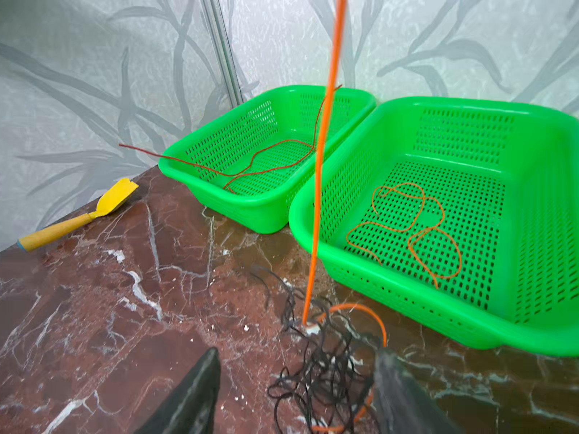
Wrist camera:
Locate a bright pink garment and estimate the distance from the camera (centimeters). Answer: I don't see any bright pink garment in this image.
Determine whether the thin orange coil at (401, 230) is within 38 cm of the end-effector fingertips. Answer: Yep.
